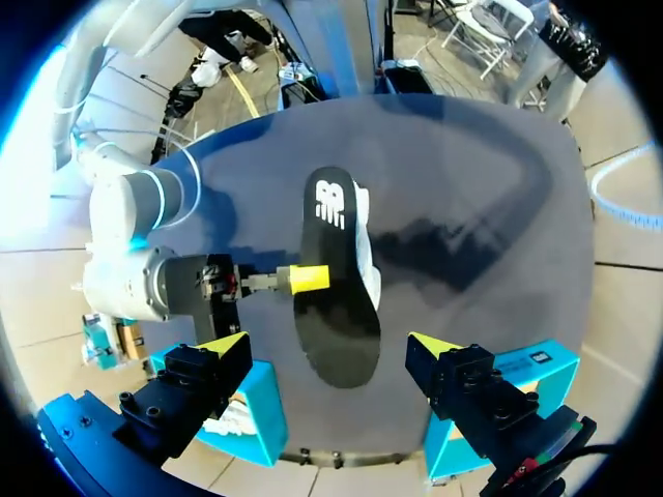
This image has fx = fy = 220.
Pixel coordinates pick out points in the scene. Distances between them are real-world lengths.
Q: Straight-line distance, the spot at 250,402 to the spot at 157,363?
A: 0.348 m
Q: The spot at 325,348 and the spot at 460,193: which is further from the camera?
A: The spot at 460,193
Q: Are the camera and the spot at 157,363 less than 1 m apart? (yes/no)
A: Yes
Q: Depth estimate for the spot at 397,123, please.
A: 0.414 m
